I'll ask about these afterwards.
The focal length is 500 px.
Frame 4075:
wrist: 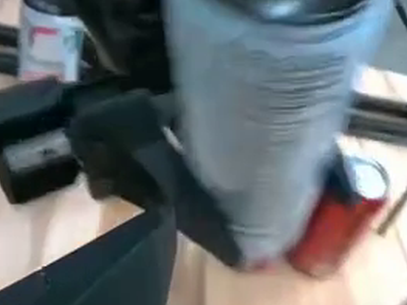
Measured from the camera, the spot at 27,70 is 544 millimeters away.
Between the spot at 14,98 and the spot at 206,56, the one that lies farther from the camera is the spot at 14,98.
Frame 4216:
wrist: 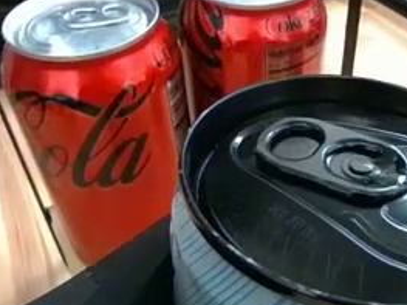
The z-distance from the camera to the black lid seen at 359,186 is 74 millimeters.
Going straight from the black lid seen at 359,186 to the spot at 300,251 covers 15 millimeters.
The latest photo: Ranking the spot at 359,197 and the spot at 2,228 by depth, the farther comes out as the spot at 2,228.
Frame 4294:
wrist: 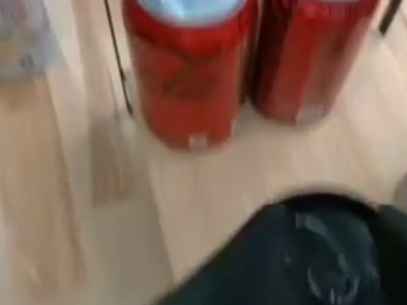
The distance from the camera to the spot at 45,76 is 410 millimeters.
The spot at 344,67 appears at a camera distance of 281 millimeters.
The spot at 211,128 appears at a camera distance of 300 millimeters.
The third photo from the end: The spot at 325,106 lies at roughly 133 millimeters from the camera.
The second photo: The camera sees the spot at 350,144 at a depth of 83 millimeters.
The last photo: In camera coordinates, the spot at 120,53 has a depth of 420 millimeters.
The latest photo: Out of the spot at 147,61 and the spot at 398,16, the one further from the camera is the spot at 398,16.
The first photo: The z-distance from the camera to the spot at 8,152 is 206 millimeters.
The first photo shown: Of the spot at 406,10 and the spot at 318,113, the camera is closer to the spot at 318,113.
